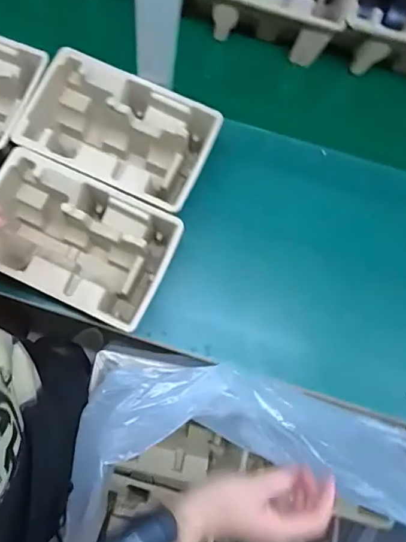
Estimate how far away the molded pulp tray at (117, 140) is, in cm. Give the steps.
Endpoints: (34, 91), (203, 167)
Physical size ≈ 24.2 cm
Size in the image = √((203 - 34)² + (167 - 91)²) = 185 px
Focal length ≈ 430 px
Depth = focal length × physical size / size in the image = 430 × 24.2 / 185 = 56.2 cm
